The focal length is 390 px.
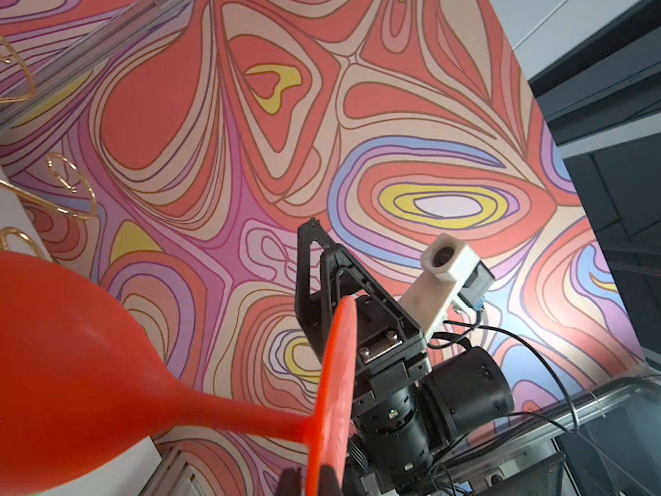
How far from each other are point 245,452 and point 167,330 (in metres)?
0.297

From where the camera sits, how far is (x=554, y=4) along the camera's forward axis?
2.255 meters

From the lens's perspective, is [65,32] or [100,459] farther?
[65,32]

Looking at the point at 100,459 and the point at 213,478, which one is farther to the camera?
the point at 213,478

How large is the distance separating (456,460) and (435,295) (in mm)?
634

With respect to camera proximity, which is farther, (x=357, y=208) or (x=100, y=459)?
(x=357, y=208)

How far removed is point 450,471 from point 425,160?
582 millimetres

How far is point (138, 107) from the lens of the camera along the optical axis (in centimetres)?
76.4

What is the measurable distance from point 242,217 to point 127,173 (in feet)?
0.831

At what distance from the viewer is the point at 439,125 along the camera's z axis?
2.500 ft

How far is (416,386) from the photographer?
336 millimetres

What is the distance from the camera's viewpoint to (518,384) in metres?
0.803

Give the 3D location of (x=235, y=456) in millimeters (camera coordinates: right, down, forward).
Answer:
(-206, 422, 799)

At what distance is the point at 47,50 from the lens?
0.706m

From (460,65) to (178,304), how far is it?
691 millimetres

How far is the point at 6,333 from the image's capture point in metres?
0.100

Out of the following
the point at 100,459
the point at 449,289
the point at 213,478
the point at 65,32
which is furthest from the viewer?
the point at 213,478

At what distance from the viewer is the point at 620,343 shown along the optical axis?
2.611ft

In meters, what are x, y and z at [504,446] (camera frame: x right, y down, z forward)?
(0.340, 0.370, 0.783)

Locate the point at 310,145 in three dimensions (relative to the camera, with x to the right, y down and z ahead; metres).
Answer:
(-0.043, -0.183, 0.764)

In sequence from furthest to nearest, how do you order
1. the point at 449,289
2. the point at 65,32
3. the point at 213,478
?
the point at 213,478 > the point at 65,32 > the point at 449,289

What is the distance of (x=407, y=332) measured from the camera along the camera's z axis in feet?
0.867

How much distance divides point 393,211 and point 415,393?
0.476m
